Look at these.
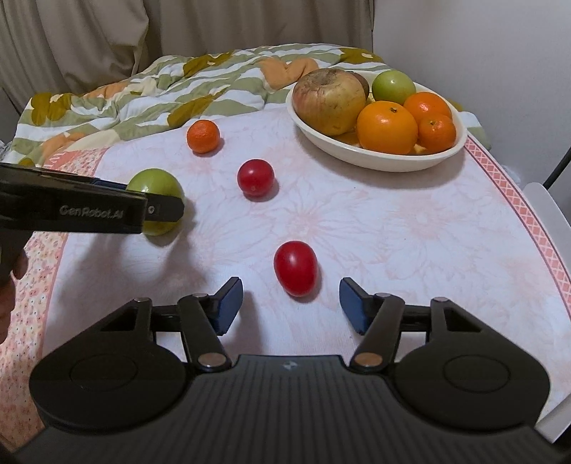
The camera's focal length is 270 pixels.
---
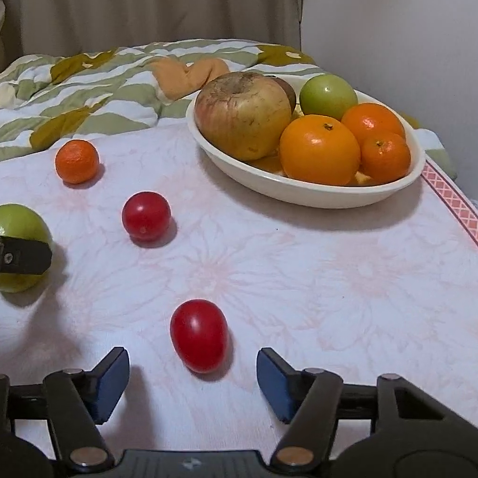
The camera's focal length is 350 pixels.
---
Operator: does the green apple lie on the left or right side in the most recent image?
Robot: right
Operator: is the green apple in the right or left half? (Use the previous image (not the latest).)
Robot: right
